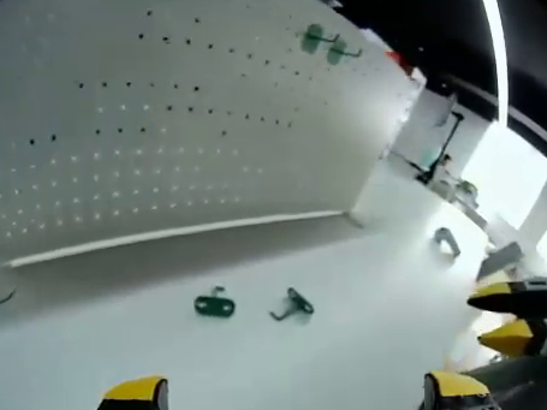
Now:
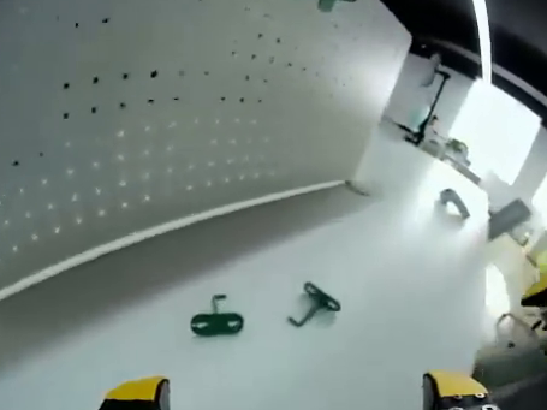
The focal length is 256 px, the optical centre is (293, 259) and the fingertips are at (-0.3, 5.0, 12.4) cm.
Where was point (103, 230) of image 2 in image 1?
[132, 223]
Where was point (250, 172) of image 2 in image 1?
[258, 193]
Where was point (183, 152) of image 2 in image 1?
[203, 168]
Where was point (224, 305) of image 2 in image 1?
[222, 295]
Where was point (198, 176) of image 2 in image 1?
[214, 190]
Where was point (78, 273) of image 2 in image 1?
[108, 253]
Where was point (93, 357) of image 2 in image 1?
[109, 320]
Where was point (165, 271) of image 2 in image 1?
[178, 263]
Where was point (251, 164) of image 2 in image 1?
[260, 185]
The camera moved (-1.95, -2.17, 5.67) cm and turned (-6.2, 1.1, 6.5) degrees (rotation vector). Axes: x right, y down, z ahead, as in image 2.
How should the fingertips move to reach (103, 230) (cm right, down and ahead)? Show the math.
Same point in image 1: (132, 223)
Lens distortion: too large to triangulate
Estimated depth: about 21.0 cm
Right of the camera: about -19.5 cm
Down from the camera: about -3.0 cm
From the fingertips = (right, down, depth) - fingertips = (-19.5, -3.0, 21.0) - (-0.3, 5.0, 12.4) = (-19.2, -8.0, 8.6) cm
Would closing now pinch that exact spot? no
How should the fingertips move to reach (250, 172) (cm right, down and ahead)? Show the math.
Same point in image 1: (258, 193)
Lens distortion: small
Without the rotation = (258, 193) rotated by (6.2, -1.1, -6.5) degrees = (243, 167)
Disparity in x = 243 - 250 = -7 px, too small to triangulate
Estimated depth: about 32.1 cm
Right of the camera: about -5.6 cm
Down from the camera: about -11.4 cm
From the fingertips = (right, down, depth) - fingertips = (-5.6, -11.4, 32.1) - (-0.3, 5.0, 12.4) = (-5.3, -16.4, 19.7) cm
Would closing now pinch that exact spot? no
